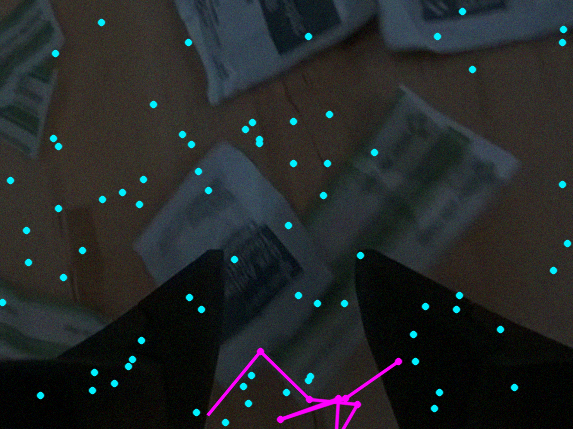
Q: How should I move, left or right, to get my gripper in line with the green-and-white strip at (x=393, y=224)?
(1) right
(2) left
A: (1) right
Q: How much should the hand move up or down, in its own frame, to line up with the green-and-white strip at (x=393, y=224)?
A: Up: 0.9 centimetres.
